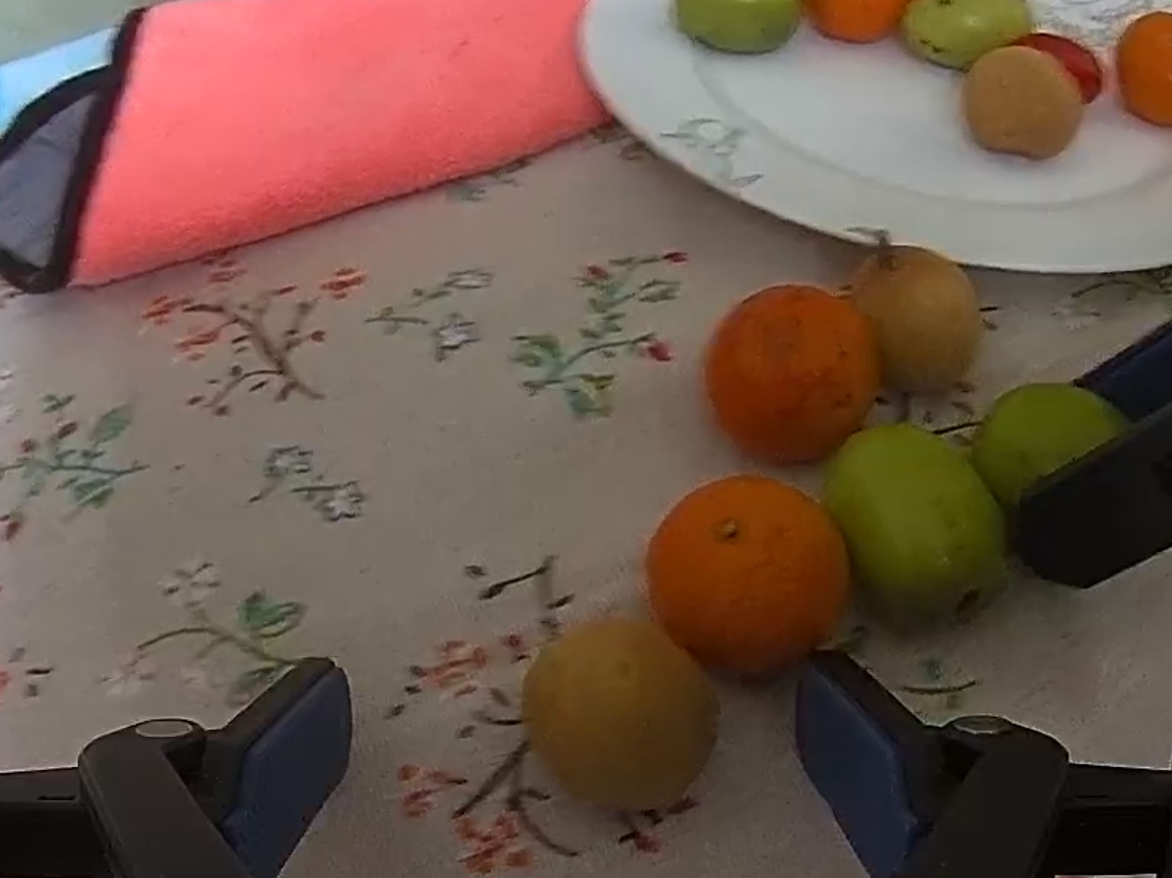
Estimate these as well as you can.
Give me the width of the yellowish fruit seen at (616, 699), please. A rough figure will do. Approx. 3 cm.
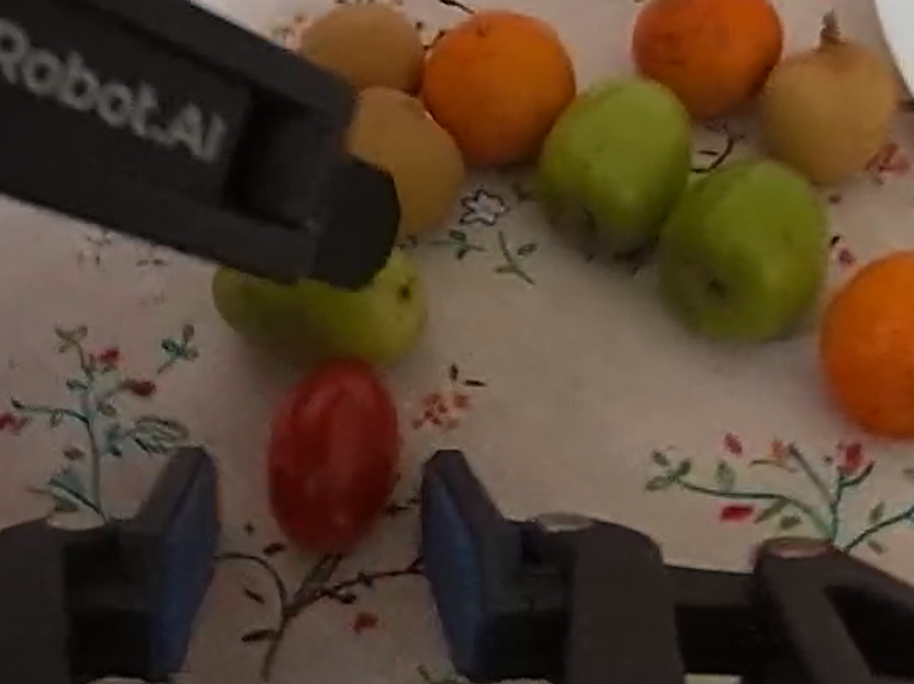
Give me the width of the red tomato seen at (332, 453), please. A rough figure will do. Approx. 2 cm.
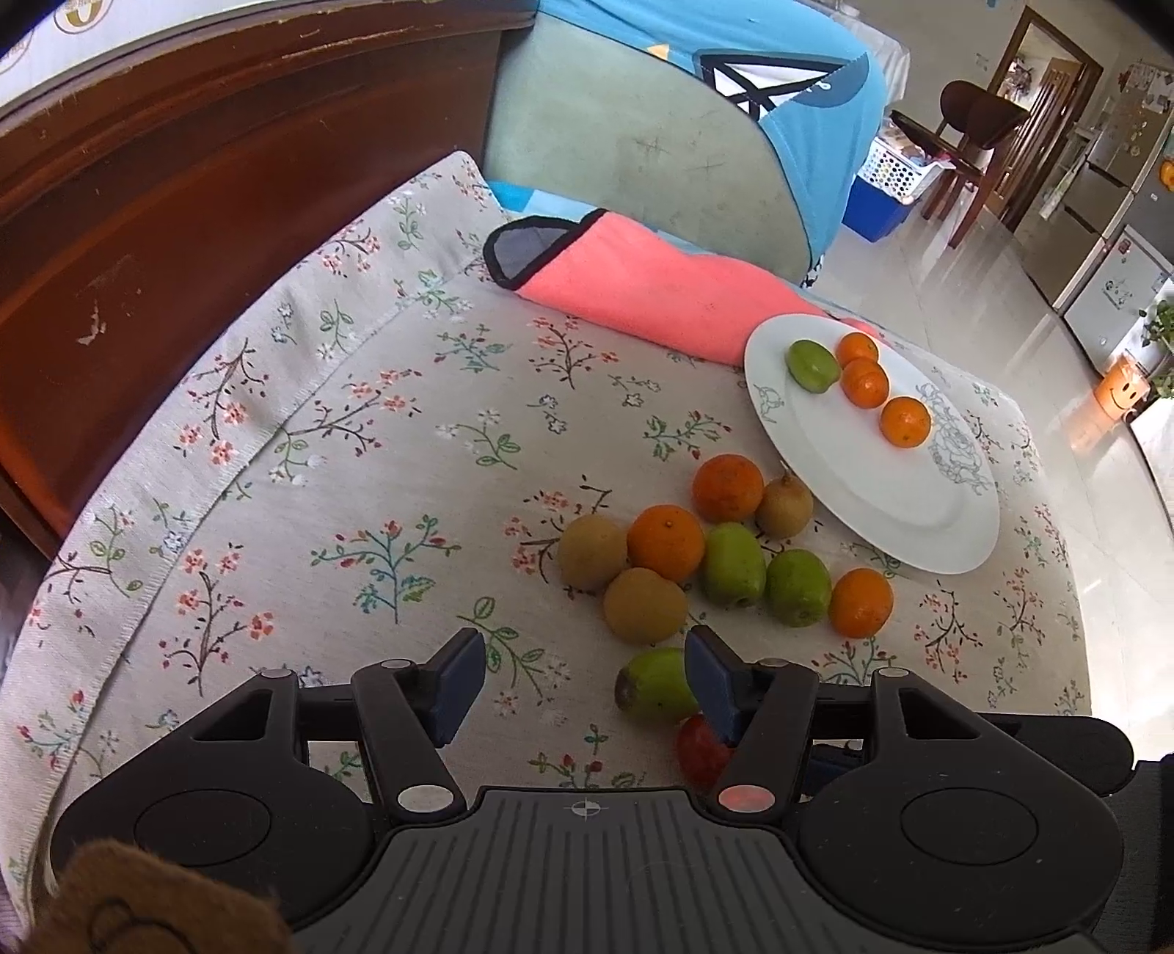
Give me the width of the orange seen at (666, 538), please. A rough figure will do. Approx. 3 cm.
